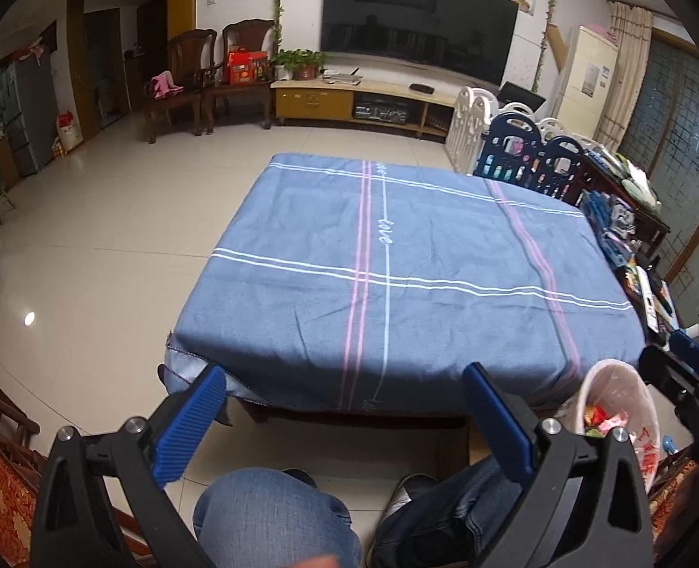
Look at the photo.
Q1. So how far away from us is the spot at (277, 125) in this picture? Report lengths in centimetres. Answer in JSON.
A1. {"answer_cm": 213.1}

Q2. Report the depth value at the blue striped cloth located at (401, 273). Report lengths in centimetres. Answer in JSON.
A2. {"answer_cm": 42.5}

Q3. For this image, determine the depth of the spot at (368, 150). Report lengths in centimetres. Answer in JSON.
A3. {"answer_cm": 188.0}

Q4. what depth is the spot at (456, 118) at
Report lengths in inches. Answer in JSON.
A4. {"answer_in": 70.2}

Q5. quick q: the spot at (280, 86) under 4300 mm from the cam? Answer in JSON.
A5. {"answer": true}

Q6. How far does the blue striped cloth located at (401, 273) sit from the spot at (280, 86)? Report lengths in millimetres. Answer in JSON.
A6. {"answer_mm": 2148}

